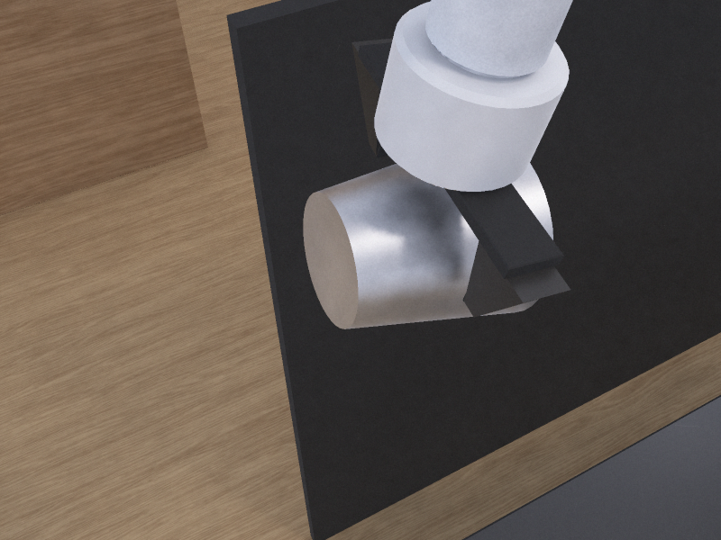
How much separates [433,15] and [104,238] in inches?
68.89

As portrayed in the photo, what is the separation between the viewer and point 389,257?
283mm

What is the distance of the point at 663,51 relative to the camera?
2.550 feet

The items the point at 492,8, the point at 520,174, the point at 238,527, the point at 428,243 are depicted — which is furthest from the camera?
the point at 238,527

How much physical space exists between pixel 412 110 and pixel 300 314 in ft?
1.877

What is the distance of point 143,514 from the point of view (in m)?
1.384

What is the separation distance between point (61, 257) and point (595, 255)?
4.362 feet

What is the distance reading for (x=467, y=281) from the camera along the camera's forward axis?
29.6 centimetres

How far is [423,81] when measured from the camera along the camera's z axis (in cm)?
23.0

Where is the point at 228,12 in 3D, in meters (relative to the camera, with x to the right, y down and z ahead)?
(-0.466, -0.912, 2.529)

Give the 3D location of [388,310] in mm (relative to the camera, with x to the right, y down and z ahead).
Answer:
(12, 17, 295)

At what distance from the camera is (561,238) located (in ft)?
3.156

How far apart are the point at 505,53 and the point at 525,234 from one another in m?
0.063

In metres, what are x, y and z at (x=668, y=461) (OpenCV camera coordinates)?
(0.277, 0.172, 0.645)

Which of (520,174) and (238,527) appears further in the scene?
(238,527)

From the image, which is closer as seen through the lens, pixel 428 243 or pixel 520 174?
pixel 520 174

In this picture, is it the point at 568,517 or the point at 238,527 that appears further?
the point at 238,527

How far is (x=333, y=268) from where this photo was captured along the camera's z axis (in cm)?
30.4

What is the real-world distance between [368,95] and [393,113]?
73 millimetres

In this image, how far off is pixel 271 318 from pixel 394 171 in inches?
55.26

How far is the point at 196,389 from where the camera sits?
1.560 meters

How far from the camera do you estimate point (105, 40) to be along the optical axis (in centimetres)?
169.6

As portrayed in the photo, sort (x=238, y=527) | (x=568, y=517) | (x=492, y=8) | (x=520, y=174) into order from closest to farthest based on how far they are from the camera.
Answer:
(x=492, y=8)
(x=520, y=174)
(x=568, y=517)
(x=238, y=527)
